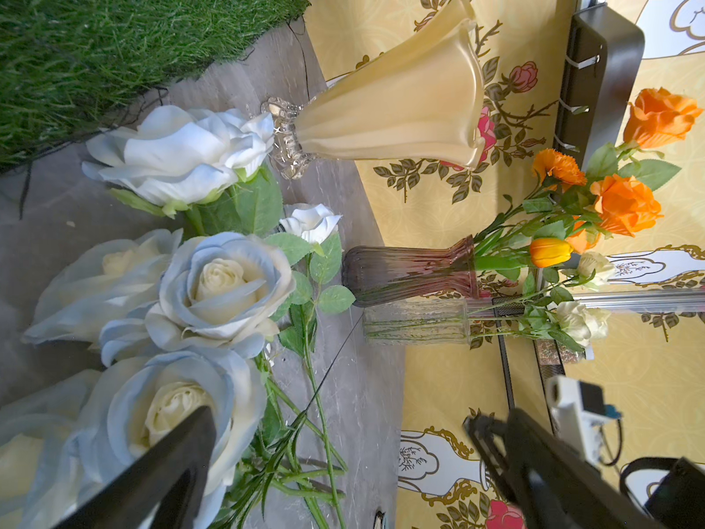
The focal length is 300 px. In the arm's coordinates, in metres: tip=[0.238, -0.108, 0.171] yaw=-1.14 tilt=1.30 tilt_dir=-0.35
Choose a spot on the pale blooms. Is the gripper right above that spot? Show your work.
Pale blooms: pixel (185, 403)
Spot straight below the gripper: (119, 402)
Error right in the image: about 0.016 m
Error up in the image: about -0.002 m
Image right, in the arm's axes = (cos(yaw), sin(yaw)) = (cos(-1.14), sin(-1.14)) = (0.418, -0.909)
Image up, in the arm's axes = (-sin(yaw), cos(yaw)) = (0.909, 0.418)
Move = error right * image right + error up * image up = 0.016 * (0.418, -0.909) + (-0.002) * (0.909, 0.418) = (0.005, -0.015) m
Goal = tip + move = (0.238, -0.108) + (0.005, -0.015) = (0.243, -0.123) m
Length of the move = sqrt(0.005^2 + (-0.015)^2) = 0.016 m
Lined up (within 0.02 m)? 0.016 < 0.02, so yes
